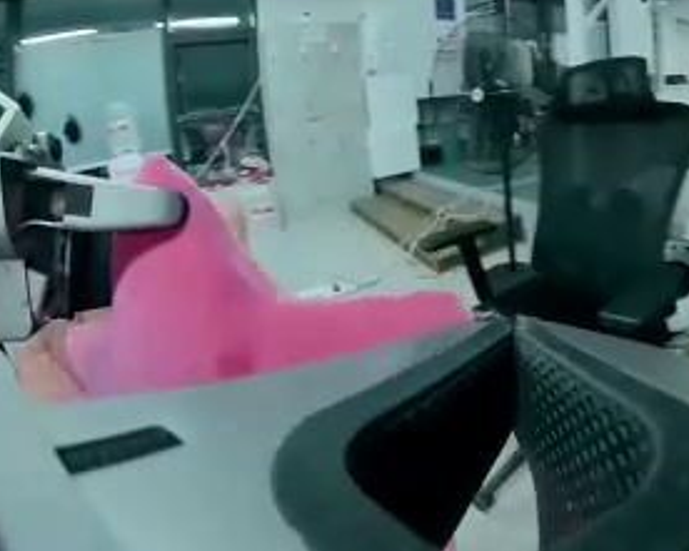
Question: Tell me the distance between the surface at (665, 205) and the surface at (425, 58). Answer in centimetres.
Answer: It comes to 388.8 cm.

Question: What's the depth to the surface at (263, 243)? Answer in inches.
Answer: Its depth is about 133.7 in.

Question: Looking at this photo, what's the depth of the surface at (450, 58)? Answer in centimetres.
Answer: I'd estimate 380.5 cm.

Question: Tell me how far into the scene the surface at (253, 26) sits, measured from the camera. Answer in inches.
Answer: I'd estimate 140.8 in.

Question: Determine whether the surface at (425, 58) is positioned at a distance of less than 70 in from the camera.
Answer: no

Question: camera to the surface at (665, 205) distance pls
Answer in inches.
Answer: I'd estimate 26.3 in.

